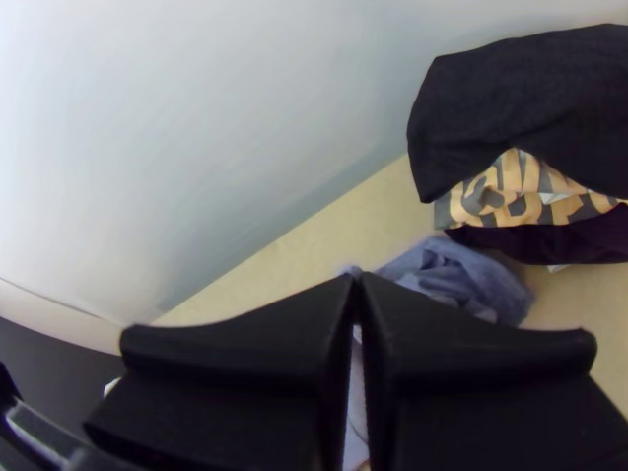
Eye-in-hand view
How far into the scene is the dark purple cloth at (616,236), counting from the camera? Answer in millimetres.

215 mm

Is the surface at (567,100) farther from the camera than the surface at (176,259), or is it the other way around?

the surface at (176,259)

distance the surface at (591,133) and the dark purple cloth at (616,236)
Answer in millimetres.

109 mm

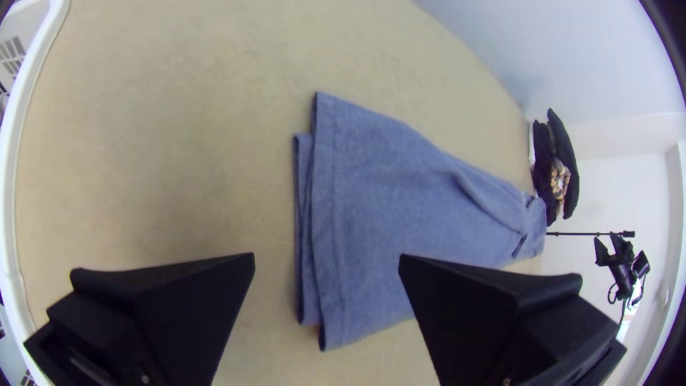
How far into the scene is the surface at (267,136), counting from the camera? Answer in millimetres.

151 mm

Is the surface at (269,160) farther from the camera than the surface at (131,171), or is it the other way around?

the surface at (269,160)

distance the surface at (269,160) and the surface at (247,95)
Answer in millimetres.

46 mm

